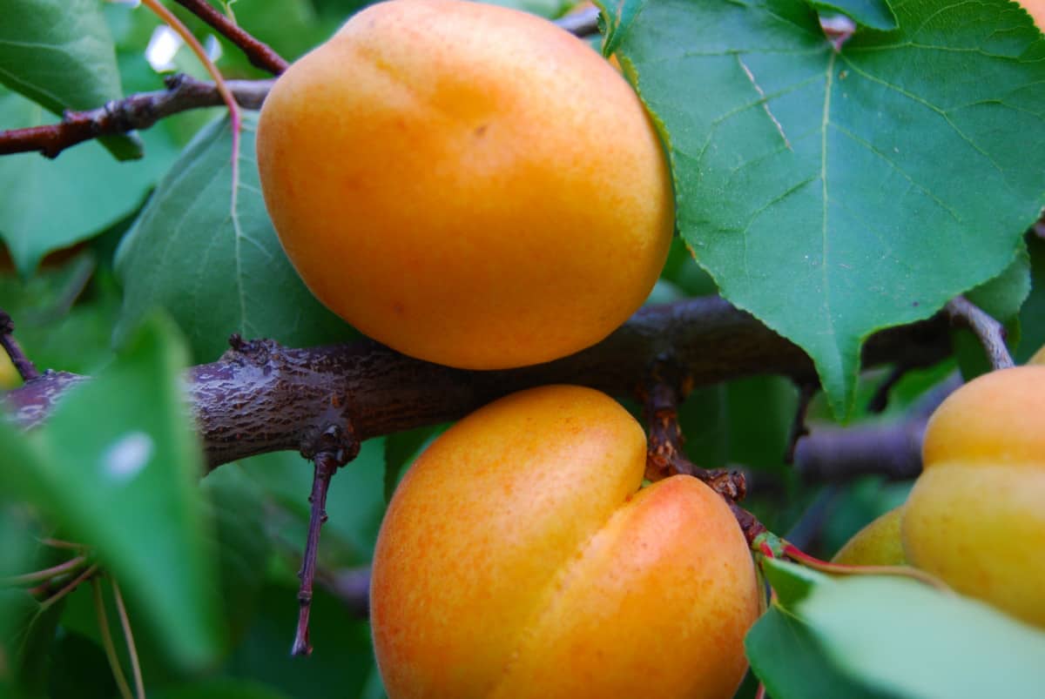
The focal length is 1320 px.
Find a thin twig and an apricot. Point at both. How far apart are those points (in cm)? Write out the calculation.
Thin twig: at (312, 547), depth ≈ 16.2 cm
Apricot: at (556, 564), depth ≈ 15.2 cm
Difference across the image ≈ 3.0 cm
Depth difference = 16.2 - 15.2 = 1.0 cm
Total distance = √(difference across the image² + depth difference²) = √(3.0² + 1.0²) = 3.2 cm
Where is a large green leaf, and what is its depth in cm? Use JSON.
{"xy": [219, 255], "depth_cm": 19.2}
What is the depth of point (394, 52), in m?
0.15
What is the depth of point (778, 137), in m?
0.17
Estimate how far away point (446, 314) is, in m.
0.16
